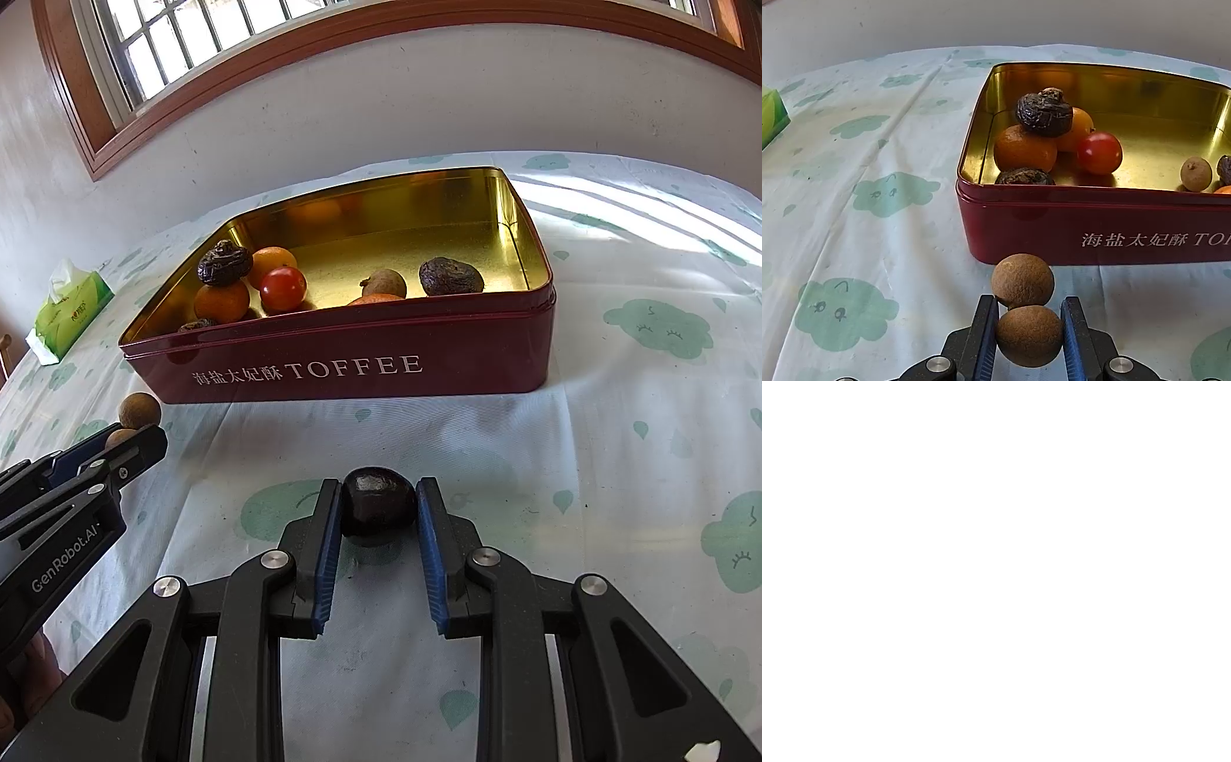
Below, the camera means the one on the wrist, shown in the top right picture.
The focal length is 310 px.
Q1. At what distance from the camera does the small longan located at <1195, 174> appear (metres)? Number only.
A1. 0.181

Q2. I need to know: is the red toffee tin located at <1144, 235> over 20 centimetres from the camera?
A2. no

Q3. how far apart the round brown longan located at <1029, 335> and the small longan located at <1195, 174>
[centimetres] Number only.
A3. 16.2

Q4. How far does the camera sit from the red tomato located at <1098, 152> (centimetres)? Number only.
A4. 19.8

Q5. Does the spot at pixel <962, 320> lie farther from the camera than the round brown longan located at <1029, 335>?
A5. yes

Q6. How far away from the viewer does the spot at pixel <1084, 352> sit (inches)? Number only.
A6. 3.1

